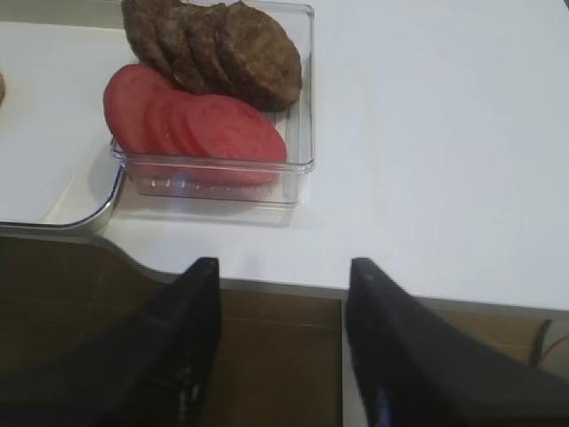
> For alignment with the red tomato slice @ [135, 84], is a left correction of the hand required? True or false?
true
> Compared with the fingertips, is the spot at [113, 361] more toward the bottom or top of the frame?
bottom
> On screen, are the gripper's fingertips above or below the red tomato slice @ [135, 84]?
below
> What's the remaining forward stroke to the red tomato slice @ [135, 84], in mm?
207
